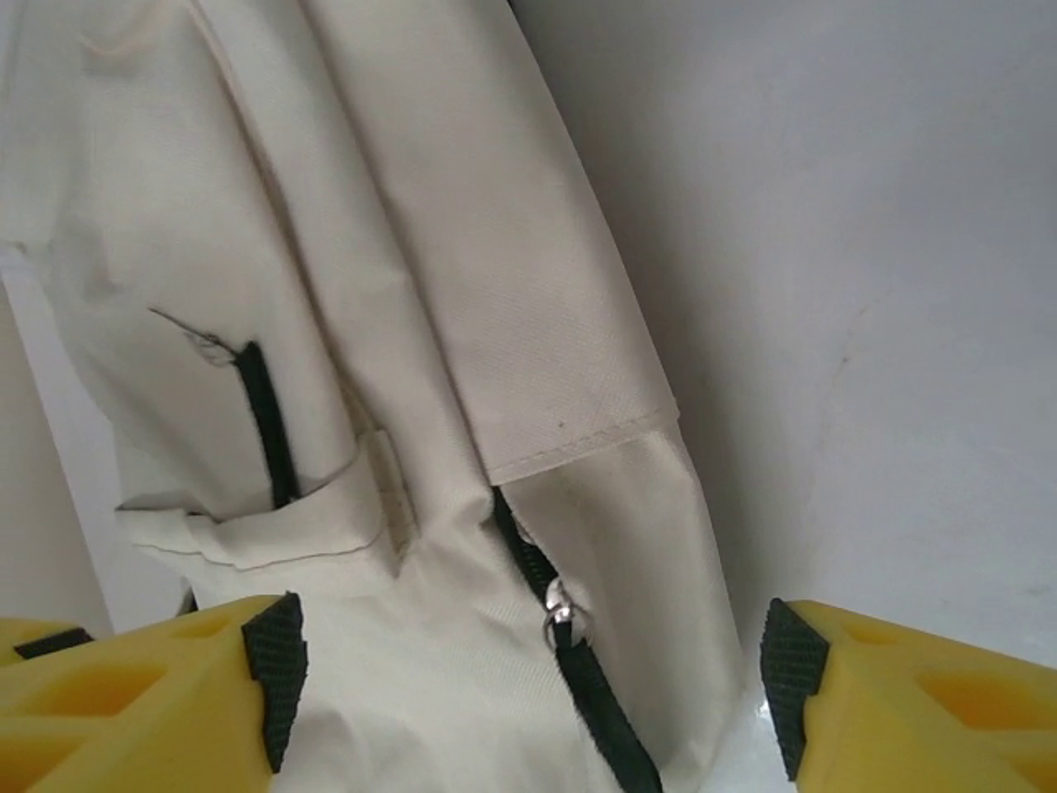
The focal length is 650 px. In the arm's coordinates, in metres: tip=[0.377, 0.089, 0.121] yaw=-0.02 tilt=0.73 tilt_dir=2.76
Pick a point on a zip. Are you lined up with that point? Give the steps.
Zip: pixel (567, 628)
Going straight down, the gripper lands at: (780, 459)
Gap right in the image ~ -0.031 m
Gap up in the image ~ -0.038 m
Image right, in the arm's axes = (cos(yaw), sin(yaw)) = (cos(-0.02), sin(-0.02)) = (1.000, -0.020)
Image up, in the arm's axes = (-sin(yaw), cos(yaw)) = (0.020, 1.000)
Move = gap right * image right + gap up * image up = -0.031 * (1.000, -0.020) + (-0.038) * (0.020, 1.000) = (-0.032, -0.037) m
Goal = tip + move = (0.377, 0.089) + (-0.032, -0.037) = (0.345, 0.052) m
Distance to move = sqrt((-0.032)**2 + (-0.037)**2) = 0.049 m
Lined up (within 0.02 m)? 0.049 >= 0.02, so no
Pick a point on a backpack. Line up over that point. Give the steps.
Backpack: pixel (309, 227)
Going straight down, the gripper lands at: (780, 459)
Gap right in the image ~ -0.102 m
Gap up in the image ~ 0.059 m
Image right, in the arm's axes = (cos(yaw), sin(yaw)) = (cos(-0.02), sin(-0.02)) = (1.000, -0.020)
Image up, in the arm's axes = (-sin(yaw), cos(yaw)) = (0.020, 1.000)
Move = gap right * image right + gap up * image up = -0.102 * (1.000, -0.020) + 0.059 * (0.020, 1.000) = (-0.101, 0.061) m
Goal = tip + move = (0.377, 0.089) + (-0.101, 0.061) = (0.276, 0.150) m
Distance to move = sqrt((-0.101)**2 + 0.061**2) = 0.118 m
Lined up already (within 0.02 m)? 0.118 >= 0.02, so no
